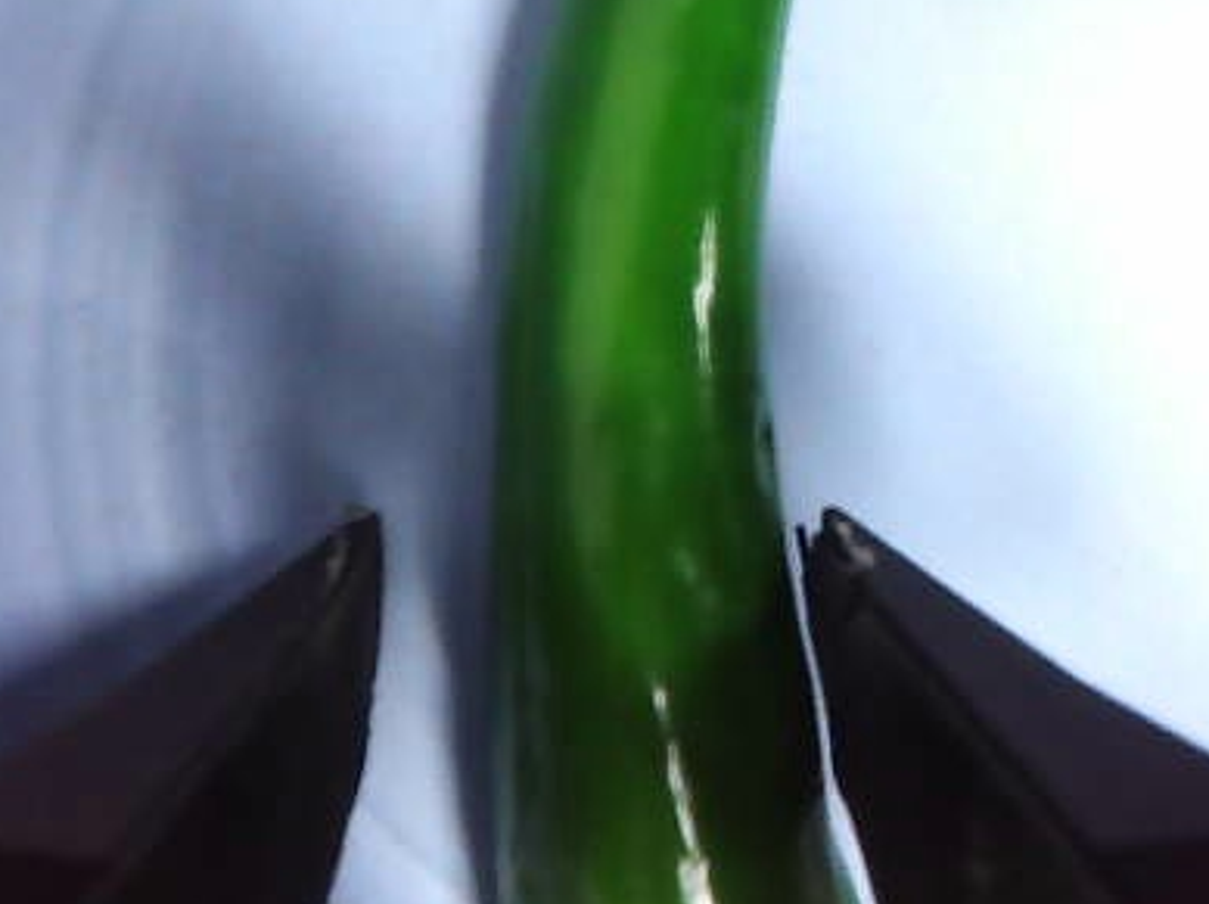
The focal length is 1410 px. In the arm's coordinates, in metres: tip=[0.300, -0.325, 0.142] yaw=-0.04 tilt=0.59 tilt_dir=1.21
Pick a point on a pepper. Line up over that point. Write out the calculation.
Pepper: at (654, 402)
Spot straight below the gripper: (609, 613)
Error right in the image ≈ 0.004 m
Error up in the image ≈ 0.018 m
Image right, in the arm's axes = (cos(yaw), sin(yaw)) = (cos(-0.04), sin(-0.04)) = (0.999, -0.040)
Image up, in the arm's axes = (-sin(yaw), cos(yaw)) = (0.040, 0.999)
Move = error right * image right + error up * image up = 0.004 * (0.999, -0.040) + 0.018 * (0.040, 0.999) = (0.005, 0.018) m
New position = tip + move = (0.300, -0.325) + (0.005, 0.018) = (0.305, -0.307) m
Distance to move = sqrt(0.005^2 + 0.018^2) = 0.019 m
Lined up before the move (within 0.02 m)? 0.019 < 0.02, so yes
